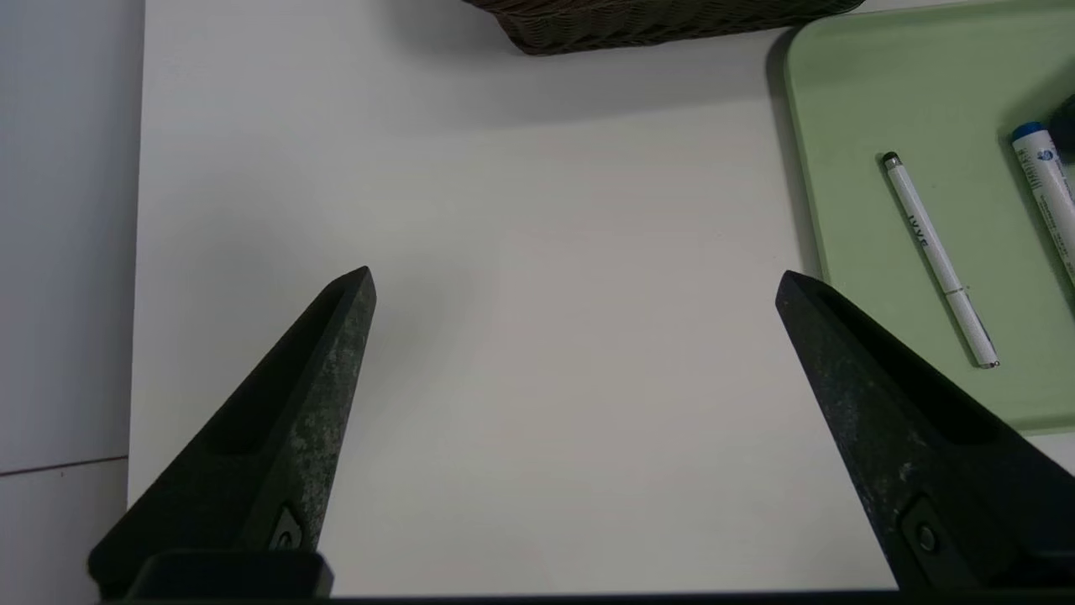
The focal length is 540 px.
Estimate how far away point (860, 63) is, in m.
0.35
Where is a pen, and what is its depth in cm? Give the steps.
Location: (940, 255)
Opposite edges: (887, 153), (990, 368)
Apparent span = √((990 − 887)² + (368 − 153)²) = 238 px
Physical span ≈ 13.9 cm
Distance = focal length × physical span / apparent span = 540 × 13.9 / 238 = 31.5 cm
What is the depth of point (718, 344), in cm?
32.2
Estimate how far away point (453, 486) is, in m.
0.31
